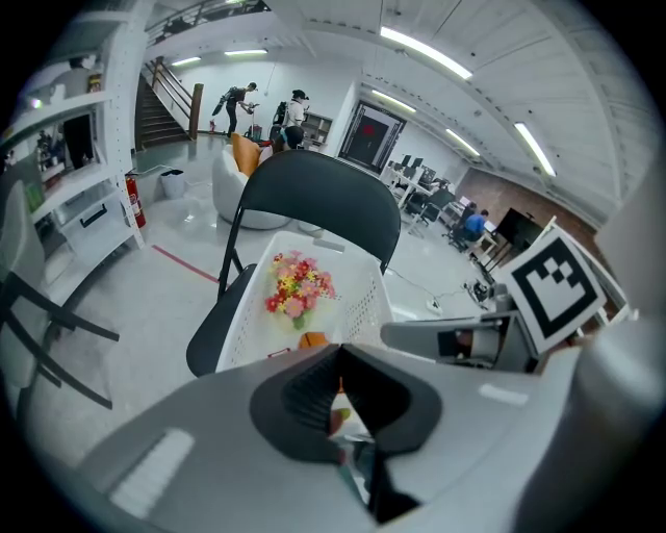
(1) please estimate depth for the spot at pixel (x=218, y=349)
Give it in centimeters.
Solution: 30.0 centimeters.
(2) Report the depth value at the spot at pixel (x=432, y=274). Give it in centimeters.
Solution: 185.2 centimeters.
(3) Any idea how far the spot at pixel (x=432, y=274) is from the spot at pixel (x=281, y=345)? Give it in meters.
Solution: 2.026 meters.
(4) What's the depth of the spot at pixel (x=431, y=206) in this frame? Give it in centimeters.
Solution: 226.8 centimeters.
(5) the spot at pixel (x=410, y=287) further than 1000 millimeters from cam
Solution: Yes.
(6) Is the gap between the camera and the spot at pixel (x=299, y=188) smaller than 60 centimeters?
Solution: Yes.
